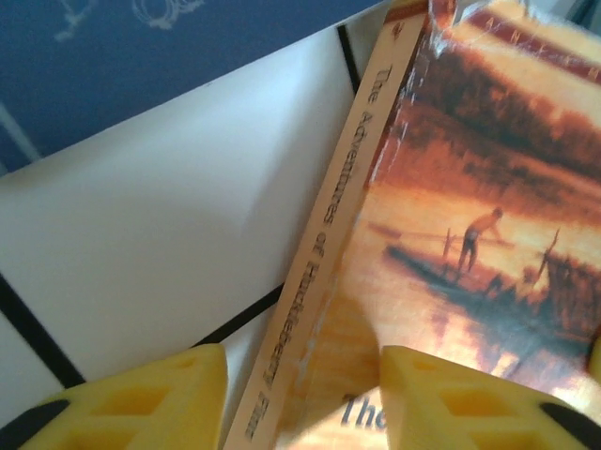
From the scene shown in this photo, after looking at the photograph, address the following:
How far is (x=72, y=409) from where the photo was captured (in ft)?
0.205

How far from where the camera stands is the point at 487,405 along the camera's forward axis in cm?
7.0

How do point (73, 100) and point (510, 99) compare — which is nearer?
point (73, 100)

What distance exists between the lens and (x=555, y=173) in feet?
0.313

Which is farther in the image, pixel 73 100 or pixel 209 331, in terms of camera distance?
pixel 209 331

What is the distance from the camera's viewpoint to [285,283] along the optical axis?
0.103 meters

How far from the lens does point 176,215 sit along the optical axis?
0.086 meters

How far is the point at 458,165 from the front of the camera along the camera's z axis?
0.290ft

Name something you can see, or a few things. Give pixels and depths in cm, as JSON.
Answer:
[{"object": "paperback", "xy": [470, 235], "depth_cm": 9.2}]

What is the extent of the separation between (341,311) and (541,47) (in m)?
0.078

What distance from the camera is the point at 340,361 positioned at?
8.8cm

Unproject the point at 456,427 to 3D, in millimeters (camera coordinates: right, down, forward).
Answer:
(25, 32, 58)

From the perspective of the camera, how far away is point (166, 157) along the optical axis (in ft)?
0.270

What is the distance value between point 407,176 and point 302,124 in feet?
0.106

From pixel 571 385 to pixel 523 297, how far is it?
4.1cm

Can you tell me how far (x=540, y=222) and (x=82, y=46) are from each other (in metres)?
0.111

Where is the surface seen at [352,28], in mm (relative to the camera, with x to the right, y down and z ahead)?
(15, -56, 104)
